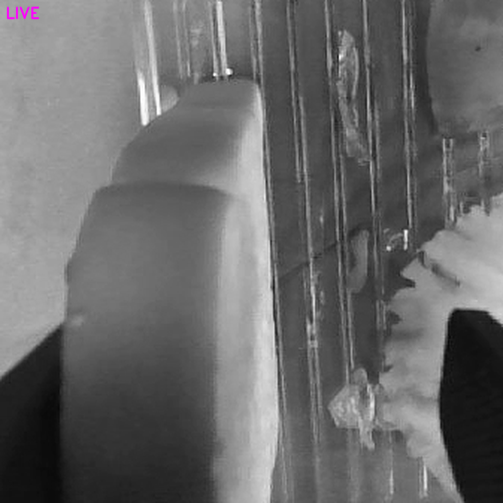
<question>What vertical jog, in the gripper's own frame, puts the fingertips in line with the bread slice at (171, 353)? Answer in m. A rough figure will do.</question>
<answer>up 0.02 m</answer>
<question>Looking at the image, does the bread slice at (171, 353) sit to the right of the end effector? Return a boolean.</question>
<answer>false</answer>
